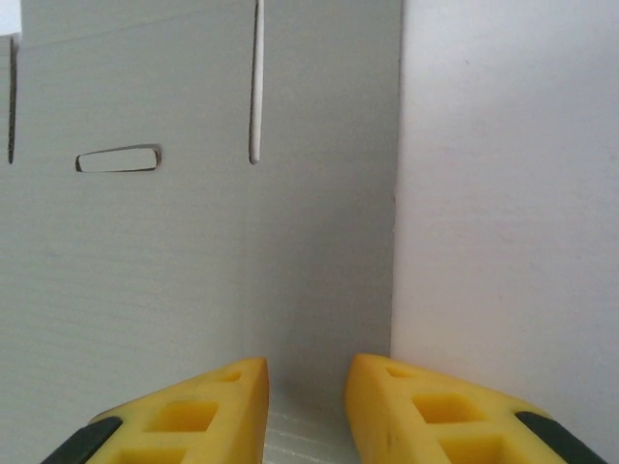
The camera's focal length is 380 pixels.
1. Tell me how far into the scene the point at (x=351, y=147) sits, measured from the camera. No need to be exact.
9 cm
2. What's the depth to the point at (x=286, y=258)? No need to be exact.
9 cm
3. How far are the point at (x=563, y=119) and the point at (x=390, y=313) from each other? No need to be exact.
5 cm
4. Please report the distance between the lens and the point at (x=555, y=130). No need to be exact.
7 cm
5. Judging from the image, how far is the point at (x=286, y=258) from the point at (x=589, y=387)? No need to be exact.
7 cm
